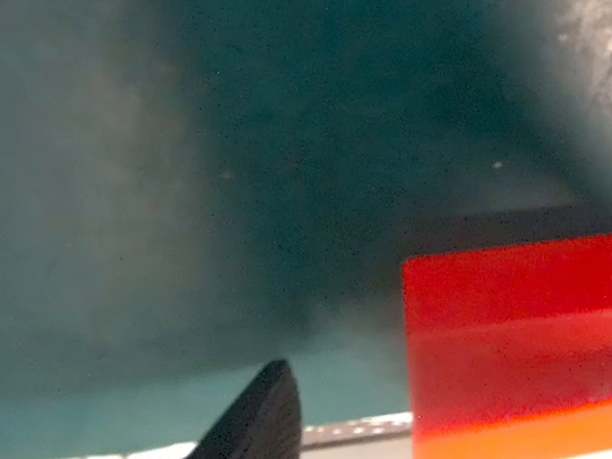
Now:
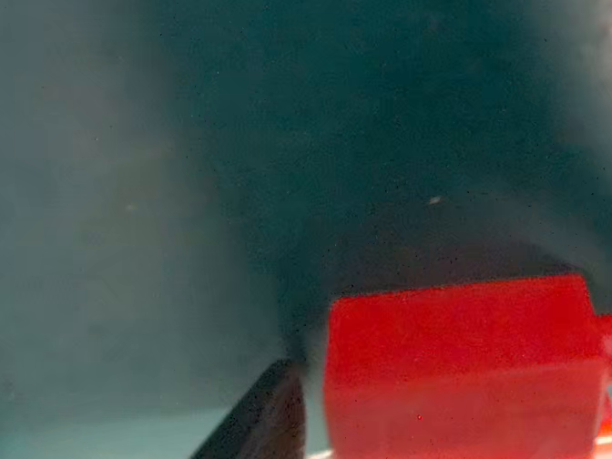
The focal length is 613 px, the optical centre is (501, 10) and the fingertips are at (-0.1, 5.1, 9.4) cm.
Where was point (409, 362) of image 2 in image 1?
[477, 308]
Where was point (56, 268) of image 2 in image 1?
[156, 233]
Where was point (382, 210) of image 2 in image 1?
[449, 174]
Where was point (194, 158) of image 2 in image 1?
[288, 127]
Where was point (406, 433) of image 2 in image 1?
[478, 374]
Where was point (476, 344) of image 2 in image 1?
[537, 293]
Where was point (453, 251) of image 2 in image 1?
[510, 211]
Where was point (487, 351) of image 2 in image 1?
[547, 299]
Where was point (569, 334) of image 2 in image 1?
out of view
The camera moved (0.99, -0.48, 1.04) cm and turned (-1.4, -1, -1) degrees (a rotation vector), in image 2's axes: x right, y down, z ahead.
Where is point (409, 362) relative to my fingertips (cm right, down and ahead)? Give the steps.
Same point in image 1: (477, 308)
Lens distortion: small
With the camera's turn undone = (477, 308) rotated by (1.4, 1, 1) degrees = (483, 289)
Shift in x = 483 − 409 = 74 px
Pixels from centre = 483 − 501 = -18 px
Depth = (focal length × move right − pixels from centre × move ahead) / shift = (613 × 0.99 − (-18) × 1.04) / 74 = (606.87 − (-18.72)) / 74 = 625.59 / 74 = 8.5 cm
Right of the camera ≈ -1.3 cm
Down from the camera ≈ 4.5 cm
Offset = (right, down, depth) − fingertips = (-1.3, 4.5, 8.5) − (-0.1, 5.1, 9.4) = (-1.2, -0.6, -0.9) cm
Between the fingers? yes
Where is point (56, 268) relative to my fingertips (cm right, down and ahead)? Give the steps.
Same point in image 1: (156, 233)
Lens distortion: small
With the camera's turn undone = (156, 233) rotated by (1.4, 1, 1) degrees = (169, 208)
Shift in x = 169 − 56 = 113 px
Pixels from centre = 169 − 501 = -332 px
Depth = (focal length × move right − pixels from centre × move ahead) / shift = (613 × 0.99 − (-332) × 1.04) / 113 = (606.87 − (-345.28)) / 113 = 952.15 / 113 = 8.4 cm
Right of the camera ≈ -6.1 cm
Down from the camera ≈ 3.3 cm
Offset = (right, down, depth) − fingertips = (-6.1, 3.3, 8.4) − (-0.1, 5.1, 9.4) = (-6.0, -1.8, -1.0) cm
Between the fingers? no
